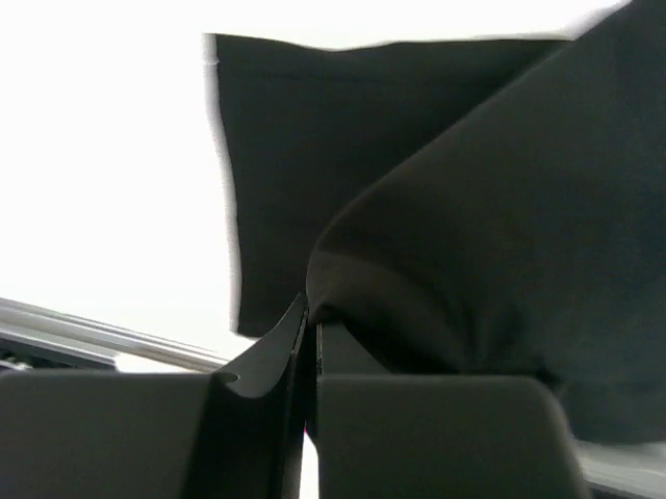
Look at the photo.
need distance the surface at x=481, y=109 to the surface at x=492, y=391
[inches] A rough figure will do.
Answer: around 7 inches
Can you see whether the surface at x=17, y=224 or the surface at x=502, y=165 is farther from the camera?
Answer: the surface at x=17, y=224
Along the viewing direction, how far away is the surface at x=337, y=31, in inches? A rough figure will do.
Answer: around 8 inches
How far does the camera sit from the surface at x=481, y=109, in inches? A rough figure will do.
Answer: around 7 inches
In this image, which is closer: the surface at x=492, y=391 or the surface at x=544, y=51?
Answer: the surface at x=492, y=391
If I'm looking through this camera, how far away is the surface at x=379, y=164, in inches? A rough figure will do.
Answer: around 9 inches
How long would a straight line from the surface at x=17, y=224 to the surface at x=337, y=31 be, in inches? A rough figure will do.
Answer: around 11 inches
